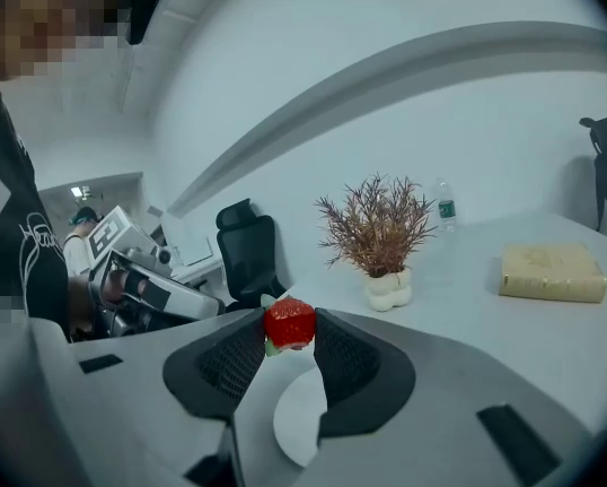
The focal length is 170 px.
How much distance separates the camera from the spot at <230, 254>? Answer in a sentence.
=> The depth of the spot at <230, 254> is 1219 millimeters.
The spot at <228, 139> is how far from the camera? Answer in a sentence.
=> The camera sees the spot at <228, 139> at a depth of 889 millimeters.
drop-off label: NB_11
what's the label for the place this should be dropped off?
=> the drop-off label is NB_11.
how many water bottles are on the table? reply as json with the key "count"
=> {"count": 1}
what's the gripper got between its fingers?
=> a red strawberry
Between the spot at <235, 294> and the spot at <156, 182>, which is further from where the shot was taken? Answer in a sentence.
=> Given the spot at <156, 182> and the spot at <235, 294>, the farther one from the lens is the spot at <156, 182>.
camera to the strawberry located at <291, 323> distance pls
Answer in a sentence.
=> The depth of the strawberry located at <291, 323> is 105 millimeters.
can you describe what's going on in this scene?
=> a gripper is out in front of the camera over a white surface, in a bright room with white walls. a potted plant, a clear bottle and a thick tan book sit further back. off to the left there's a black office chair, some machinery and a couple of people.
